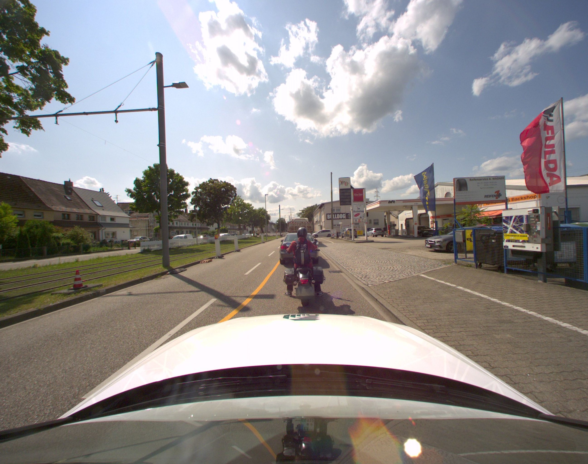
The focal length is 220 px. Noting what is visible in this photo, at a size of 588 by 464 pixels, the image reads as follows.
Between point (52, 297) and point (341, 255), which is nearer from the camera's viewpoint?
point (52, 297)

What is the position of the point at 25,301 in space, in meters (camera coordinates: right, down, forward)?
(-6.54, 1.69, 5.28)

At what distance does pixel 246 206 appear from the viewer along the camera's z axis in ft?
198

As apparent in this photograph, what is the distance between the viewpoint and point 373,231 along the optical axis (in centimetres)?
3587

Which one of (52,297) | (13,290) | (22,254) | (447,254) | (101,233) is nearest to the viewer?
(52,297)

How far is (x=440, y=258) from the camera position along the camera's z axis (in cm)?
973

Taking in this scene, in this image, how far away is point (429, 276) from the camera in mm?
6402

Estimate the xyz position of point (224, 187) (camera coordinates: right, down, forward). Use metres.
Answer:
(-13.40, -7.84, 40.16)

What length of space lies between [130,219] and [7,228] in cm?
2692

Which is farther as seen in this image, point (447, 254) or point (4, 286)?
point (447, 254)

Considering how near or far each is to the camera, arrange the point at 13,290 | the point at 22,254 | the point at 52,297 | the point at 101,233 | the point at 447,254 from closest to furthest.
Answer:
1. the point at 52,297
2. the point at 13,290
3. the point at 447,254
4. the point at 22,254
5. the point at 101,233

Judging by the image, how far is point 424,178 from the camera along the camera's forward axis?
16576mm

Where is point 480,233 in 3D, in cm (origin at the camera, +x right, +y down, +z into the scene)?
(594, 10, 717)

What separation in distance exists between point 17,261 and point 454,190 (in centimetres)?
3079

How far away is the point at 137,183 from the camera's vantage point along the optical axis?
933 inches

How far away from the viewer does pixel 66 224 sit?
31225 mm

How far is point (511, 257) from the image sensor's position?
6753 mm

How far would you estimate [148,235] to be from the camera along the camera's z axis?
4837 centimetres

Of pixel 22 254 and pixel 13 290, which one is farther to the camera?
pixel 22 254

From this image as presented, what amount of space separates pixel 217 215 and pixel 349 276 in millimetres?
35889

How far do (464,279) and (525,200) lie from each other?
80.6ft

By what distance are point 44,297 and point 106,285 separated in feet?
4.17

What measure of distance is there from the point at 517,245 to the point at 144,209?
30.0 metres
